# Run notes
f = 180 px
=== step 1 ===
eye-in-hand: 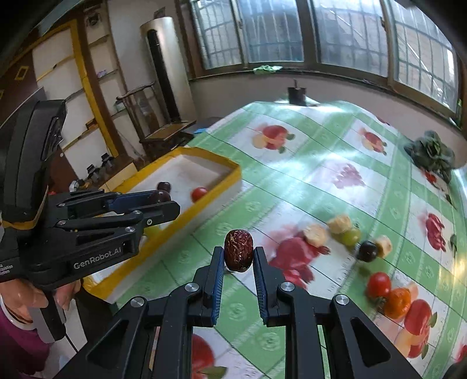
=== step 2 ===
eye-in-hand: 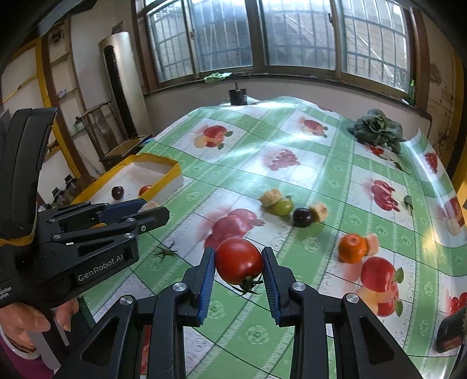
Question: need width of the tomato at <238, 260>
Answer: 0.032 meters

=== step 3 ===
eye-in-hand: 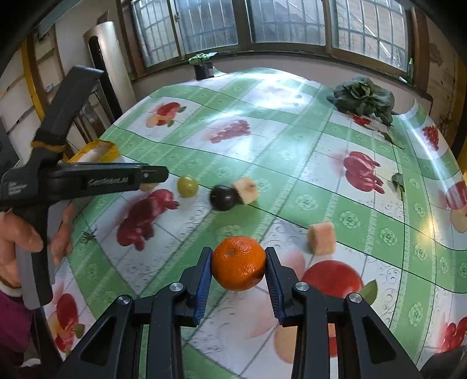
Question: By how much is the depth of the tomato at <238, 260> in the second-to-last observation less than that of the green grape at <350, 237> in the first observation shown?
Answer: 0.084 meters

